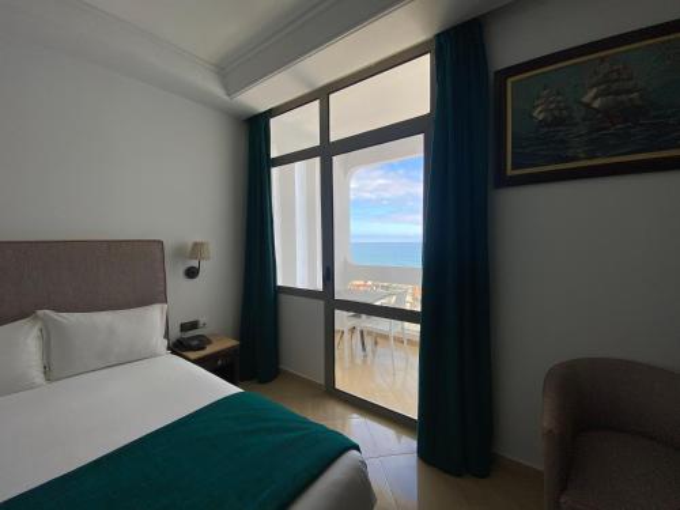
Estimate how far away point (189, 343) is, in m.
2.43
